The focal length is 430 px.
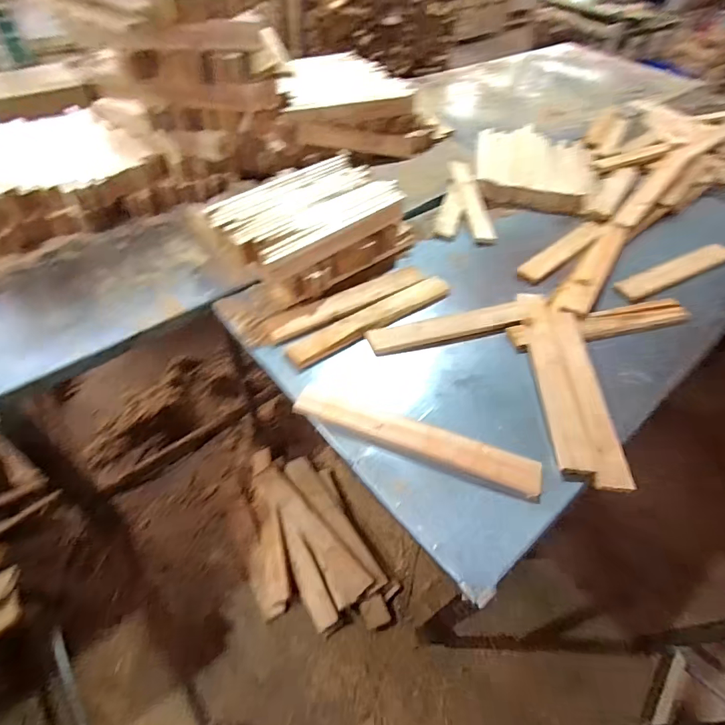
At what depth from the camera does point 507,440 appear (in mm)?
931

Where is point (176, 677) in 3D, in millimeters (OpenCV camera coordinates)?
(-500, 845, 1161)

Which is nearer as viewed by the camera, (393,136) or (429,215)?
(429,215)

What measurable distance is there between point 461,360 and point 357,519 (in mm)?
700

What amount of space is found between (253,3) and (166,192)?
1.940 ft

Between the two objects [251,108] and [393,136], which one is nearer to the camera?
[251,108]

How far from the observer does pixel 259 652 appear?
3.930 feet

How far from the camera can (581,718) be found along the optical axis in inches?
43.26

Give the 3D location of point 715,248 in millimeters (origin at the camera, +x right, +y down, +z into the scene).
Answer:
(1093, -353, 1341)

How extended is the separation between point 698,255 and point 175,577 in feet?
6.126

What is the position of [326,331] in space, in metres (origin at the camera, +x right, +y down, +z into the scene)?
(-0.091, -0.077, 1.077)

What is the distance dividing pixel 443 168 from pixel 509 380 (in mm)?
918

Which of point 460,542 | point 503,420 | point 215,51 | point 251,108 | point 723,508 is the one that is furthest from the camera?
point 723,508

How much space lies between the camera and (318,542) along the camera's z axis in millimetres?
1311

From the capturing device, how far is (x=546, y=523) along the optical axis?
0.786 metres

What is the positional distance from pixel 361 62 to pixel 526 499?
1.815 metres

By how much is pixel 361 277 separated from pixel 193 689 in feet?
3.925

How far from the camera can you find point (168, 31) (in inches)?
45.19

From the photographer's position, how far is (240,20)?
1.210m

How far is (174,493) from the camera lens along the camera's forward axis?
1.454m

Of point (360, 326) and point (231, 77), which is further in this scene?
point (231, 77)

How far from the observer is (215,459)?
60.32 inches

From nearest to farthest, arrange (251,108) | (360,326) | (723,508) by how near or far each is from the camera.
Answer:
(360,326)
(251,108)
(723,508)
